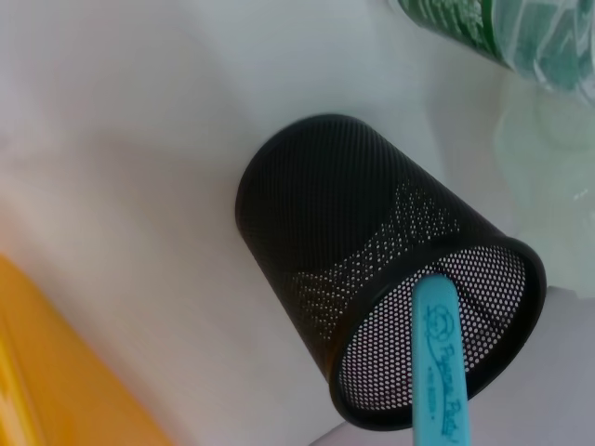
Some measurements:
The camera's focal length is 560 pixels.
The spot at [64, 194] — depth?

Its depth is about 21.5 centimeters.

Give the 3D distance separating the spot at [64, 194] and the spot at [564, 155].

Around 25.0 centimeters, point to point.

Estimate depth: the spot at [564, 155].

The camera is 30.6 centimeters from the spot at [564, 155].

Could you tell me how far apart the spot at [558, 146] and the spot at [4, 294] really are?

Just about 26.7 centimeters.

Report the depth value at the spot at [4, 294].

Its depth is about 17.9 centimeters.

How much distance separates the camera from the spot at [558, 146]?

Close to 30.1 centimeters.

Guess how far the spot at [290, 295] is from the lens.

20.3 centimeters.

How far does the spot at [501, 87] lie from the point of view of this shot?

The spot at [501, 87] sits about 27.3 centimeters away.

